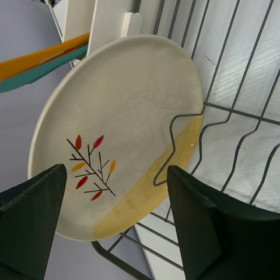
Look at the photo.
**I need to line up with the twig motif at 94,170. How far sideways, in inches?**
I'd say 0.8 inches to the left.

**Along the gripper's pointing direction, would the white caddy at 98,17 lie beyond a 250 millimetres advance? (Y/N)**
N.

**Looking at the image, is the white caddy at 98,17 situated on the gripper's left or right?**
left

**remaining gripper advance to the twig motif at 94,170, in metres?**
0.030 metres in the pointing direction.

